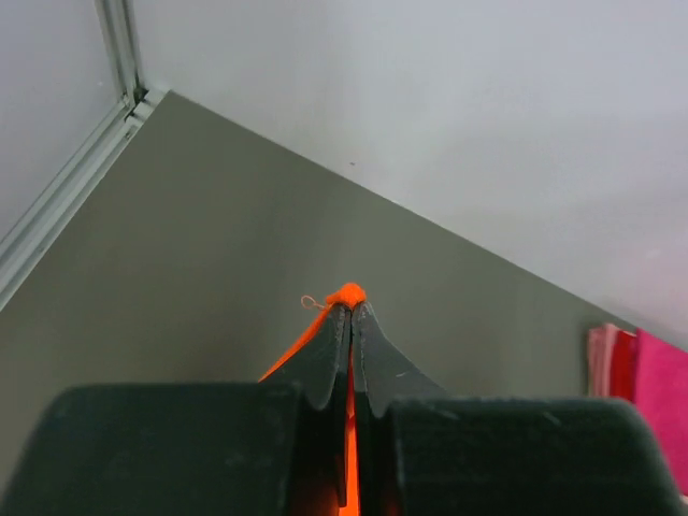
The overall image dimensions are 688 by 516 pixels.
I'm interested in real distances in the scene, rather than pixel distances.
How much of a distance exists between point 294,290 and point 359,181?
20.7 centimetres

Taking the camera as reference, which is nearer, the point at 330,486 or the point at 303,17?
the point at 330,486

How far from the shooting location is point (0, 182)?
18.53 inches

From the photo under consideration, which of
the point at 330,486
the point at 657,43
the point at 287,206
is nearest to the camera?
the point at 330,486

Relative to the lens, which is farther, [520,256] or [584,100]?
[520,256]

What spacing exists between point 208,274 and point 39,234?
0.686 feet

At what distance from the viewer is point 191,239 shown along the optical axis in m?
0.55

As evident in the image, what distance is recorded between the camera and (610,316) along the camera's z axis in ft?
2.45

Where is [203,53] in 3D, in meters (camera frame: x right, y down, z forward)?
(-0.187, -0.264, 0.534)

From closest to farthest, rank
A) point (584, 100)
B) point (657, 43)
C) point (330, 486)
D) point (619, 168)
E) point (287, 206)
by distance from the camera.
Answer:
point (330, 486), point (657, 43), point (584, 100), point (619, 168), point (287, 206)

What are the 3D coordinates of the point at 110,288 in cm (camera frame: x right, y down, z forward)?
(-28.7, 3.6, 50.0)

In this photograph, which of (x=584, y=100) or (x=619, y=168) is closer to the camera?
(x=584, y=100)

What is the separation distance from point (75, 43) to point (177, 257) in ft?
0.88

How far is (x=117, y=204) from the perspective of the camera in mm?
538

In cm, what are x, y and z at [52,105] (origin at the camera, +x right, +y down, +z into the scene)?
(-35.0, -18.0, 48.8)

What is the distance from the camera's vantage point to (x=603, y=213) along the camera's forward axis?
547 millimetres

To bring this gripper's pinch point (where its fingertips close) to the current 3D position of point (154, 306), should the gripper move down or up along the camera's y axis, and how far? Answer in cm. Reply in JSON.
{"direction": "down", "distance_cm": 4.0}

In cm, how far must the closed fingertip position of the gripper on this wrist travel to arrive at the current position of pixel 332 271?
45.2

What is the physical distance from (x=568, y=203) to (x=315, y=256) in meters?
0.35

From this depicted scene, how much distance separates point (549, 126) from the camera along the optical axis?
463 millimetres

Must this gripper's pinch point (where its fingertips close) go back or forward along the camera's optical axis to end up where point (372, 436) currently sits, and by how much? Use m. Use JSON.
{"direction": "back", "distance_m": 0.102}

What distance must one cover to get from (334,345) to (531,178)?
1.676ft

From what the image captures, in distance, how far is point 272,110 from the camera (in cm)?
58.4

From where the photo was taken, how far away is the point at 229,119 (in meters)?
0.63

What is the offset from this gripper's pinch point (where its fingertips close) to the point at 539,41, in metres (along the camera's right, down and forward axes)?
(0.177, -0.223, 0.240)

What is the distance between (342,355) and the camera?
0.10 meters

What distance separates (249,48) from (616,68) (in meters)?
0.40
